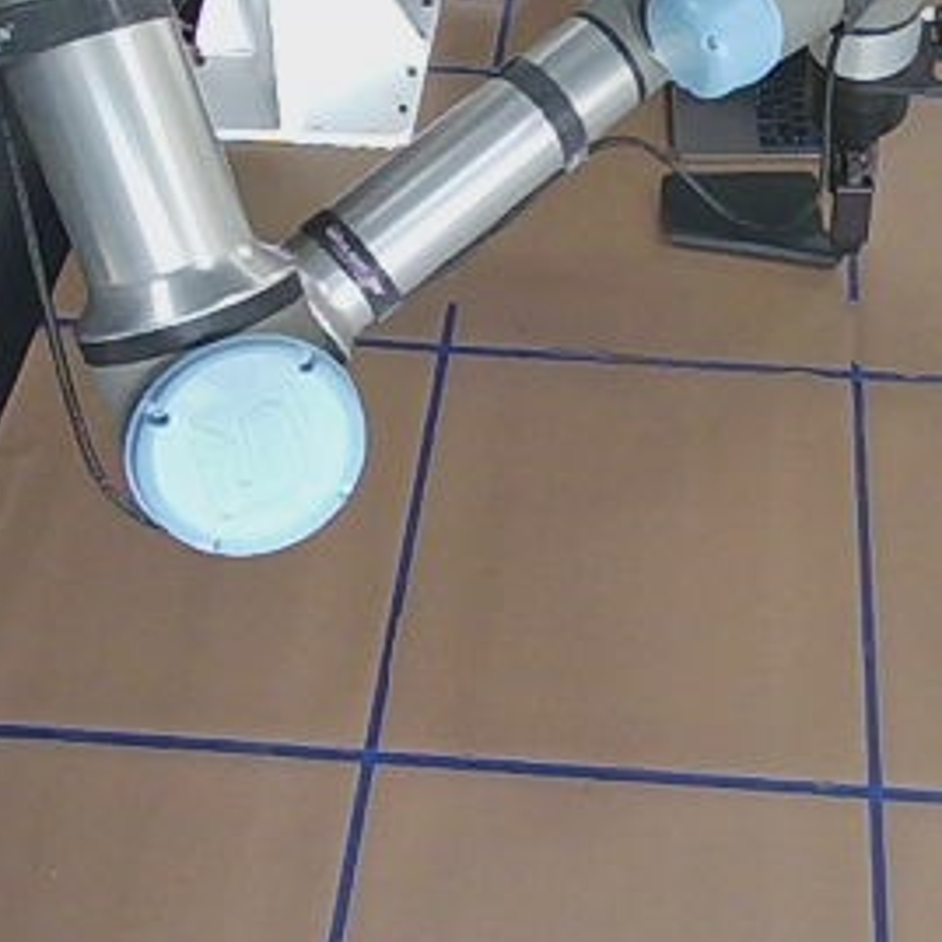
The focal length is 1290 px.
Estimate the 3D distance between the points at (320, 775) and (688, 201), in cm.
67.8
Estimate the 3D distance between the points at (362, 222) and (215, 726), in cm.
46.5
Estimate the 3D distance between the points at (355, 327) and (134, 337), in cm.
21.0
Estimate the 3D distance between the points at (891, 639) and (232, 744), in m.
0.543
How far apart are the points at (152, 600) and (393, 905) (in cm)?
33.9
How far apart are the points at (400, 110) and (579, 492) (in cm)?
52.0
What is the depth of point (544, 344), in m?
1.259
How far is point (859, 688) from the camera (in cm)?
105.6
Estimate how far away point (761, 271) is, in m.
1.311
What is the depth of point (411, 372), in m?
1.237
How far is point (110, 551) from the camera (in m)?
1.128
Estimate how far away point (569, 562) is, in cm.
112.1
